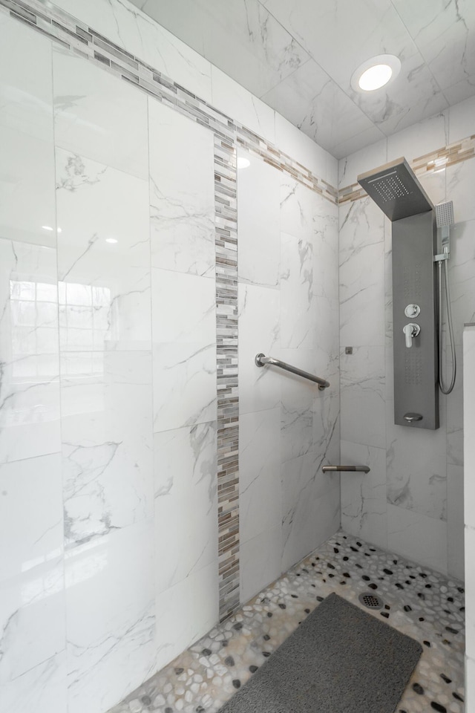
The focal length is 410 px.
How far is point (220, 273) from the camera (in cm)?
169.2
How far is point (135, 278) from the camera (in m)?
1.43
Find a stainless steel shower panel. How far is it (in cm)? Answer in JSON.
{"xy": [426, 339], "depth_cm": 198.2}
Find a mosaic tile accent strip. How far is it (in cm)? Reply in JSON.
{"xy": [225, 371], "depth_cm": 172.0}
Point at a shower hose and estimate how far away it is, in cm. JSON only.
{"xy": [440, 328], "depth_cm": 199.9}
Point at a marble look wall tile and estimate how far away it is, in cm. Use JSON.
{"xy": [102, 256], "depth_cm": 135.3}
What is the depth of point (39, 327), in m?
1.24
